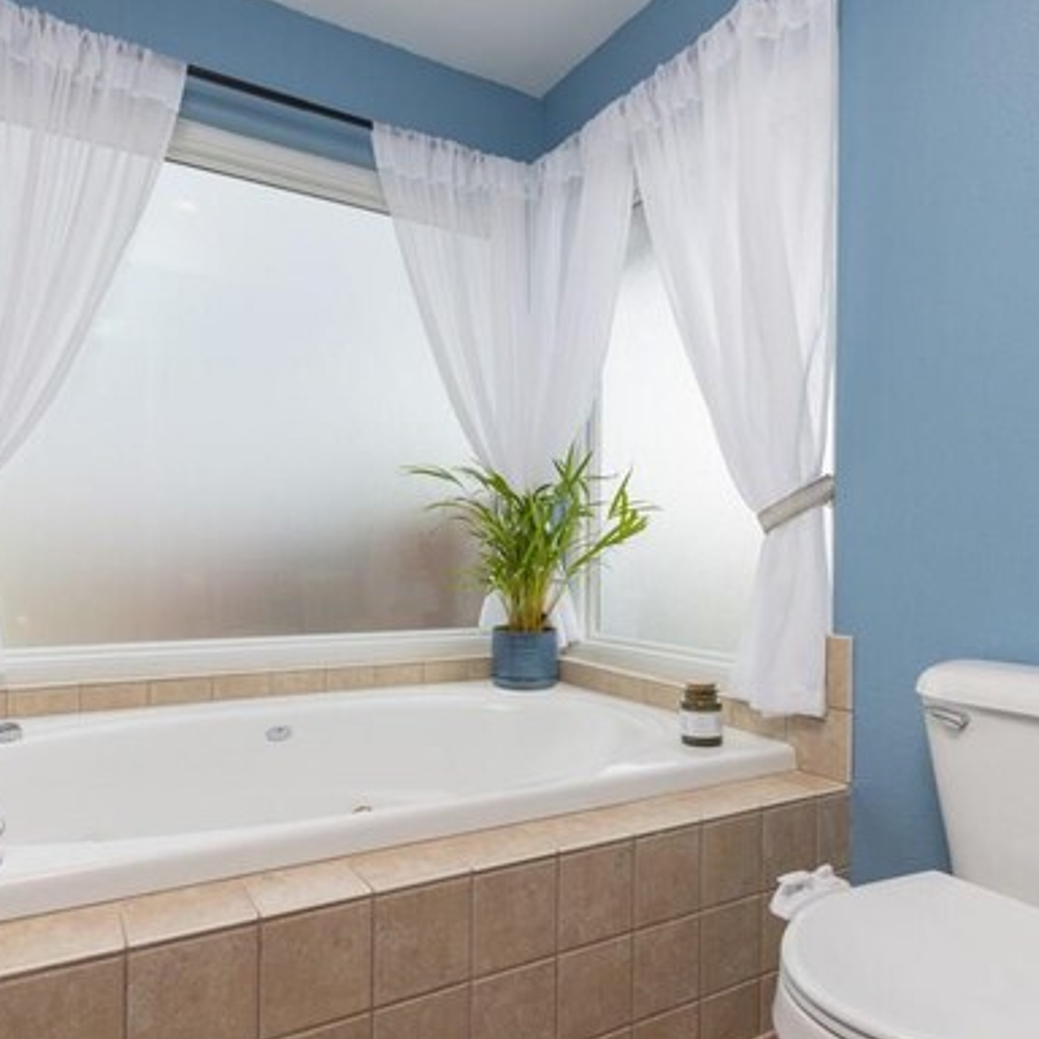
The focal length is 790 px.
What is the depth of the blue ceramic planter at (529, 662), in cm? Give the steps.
Edges: (490, 658), (560, 658)
Actual size: about 22.4 cm
Apparent size = 560 - 490 = 70 px
Distance = focal length * actual size / apparent size = 790 * 22.4 / 70 = 252.8 cm
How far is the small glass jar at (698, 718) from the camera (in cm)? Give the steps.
Edges: (699, 682), (702, 747)
Actual size: about 15.5 cm
Apparent size = sqrt((702 - 699)^2 + (747 - 682)^2) = 65 px
Distance = focal length * actual size / apparent size = 790 * 15.5 / 65 = 188.4 cm
